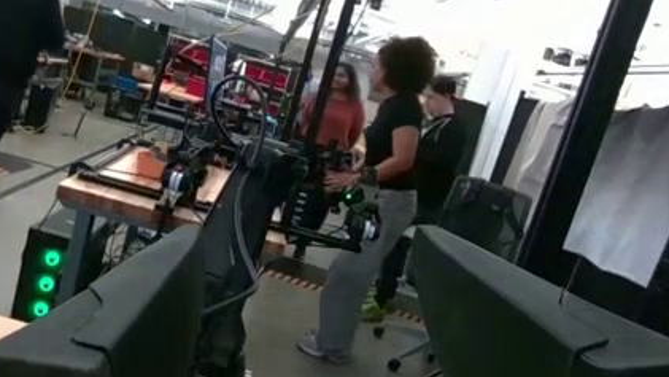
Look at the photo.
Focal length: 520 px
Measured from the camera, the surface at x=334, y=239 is 1928 millimetres away.
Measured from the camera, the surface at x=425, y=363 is 3214 millimetres away.
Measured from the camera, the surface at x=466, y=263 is 90 millimetres away.
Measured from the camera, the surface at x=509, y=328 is 78 millimetres away.
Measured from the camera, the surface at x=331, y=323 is 2760 millimetres away.
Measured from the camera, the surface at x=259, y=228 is 625 millimetres away.
